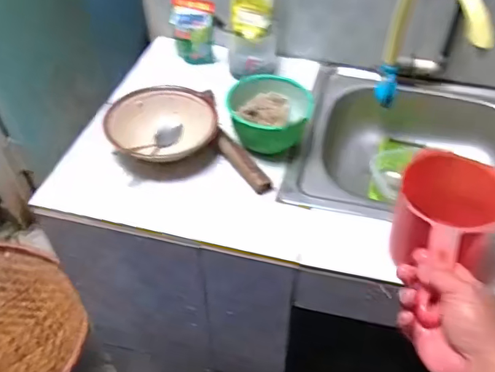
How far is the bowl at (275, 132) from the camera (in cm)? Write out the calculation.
Edges: (226, 106), (313, 106)
Actual size ≈ 14.4 cm
Size in pixels = 313 − 226 = 87 px
Focal length ≈ 490 px
Distance from the camera = focal length × actual size ÷ size in pixels = 490 × 14.4 ÷ 87 = 81.1 cm
